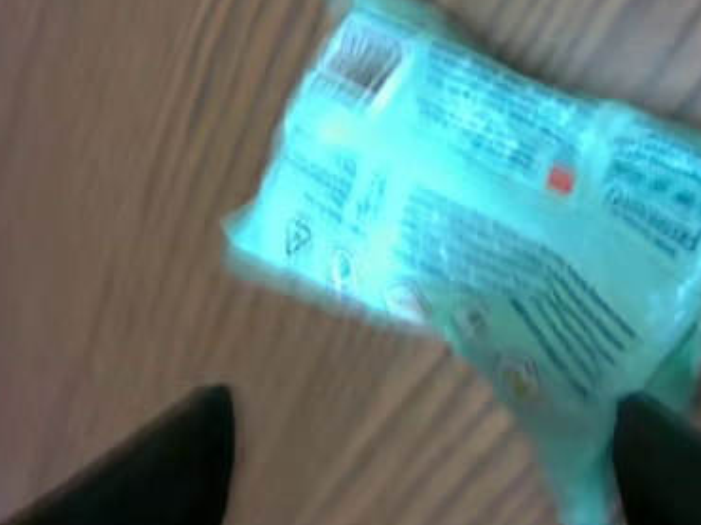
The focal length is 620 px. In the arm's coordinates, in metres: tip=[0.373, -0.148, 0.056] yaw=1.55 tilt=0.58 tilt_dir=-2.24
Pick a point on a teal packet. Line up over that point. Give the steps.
Teal packet: pixel (489, 213)
Going straight down, the gripper lands at: (516, 342)
Gap right in the picture ≈ -0.007 m
Gap up in the picture ≈ 0.027 m
Picture right, in the arm's axes = (cos(yaw), sin(yaw)) = (cos(1.55), sin(1.55)) = (0.021, 1.000)
Picture up, in the arm's axes = (-sin(yaw), cos(yaw)) = (-1.000, 0.021)
Move = gap right × picture right + gap up × picture up = -0.007 × (0.021, 1.000) + 0.027 × (-1.000, 0.021) = (-0.027, -0.006) m
Target = tip + move = (0.373, -0.148) + (-0.027, -0.006) = (0.346, -0.154) m
Distance to move = √((-0.027)² + (-0.006)²) = 0.028 m
Lined up before moving (within 0.02 m)? 0.028 ≥ 0.02, so no
